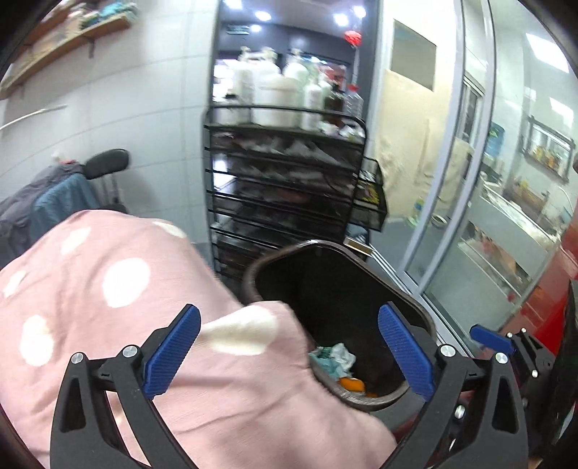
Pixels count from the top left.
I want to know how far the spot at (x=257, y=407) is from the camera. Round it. Around 13 centimeters
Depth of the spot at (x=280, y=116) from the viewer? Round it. Around 54 centimeters
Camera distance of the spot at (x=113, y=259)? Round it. Around 23 centimeters
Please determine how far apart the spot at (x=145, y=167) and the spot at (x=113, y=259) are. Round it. Around 106 centimeters
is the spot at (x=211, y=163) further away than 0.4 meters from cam Yes
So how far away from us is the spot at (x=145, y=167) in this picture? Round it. Around 100 centimeters
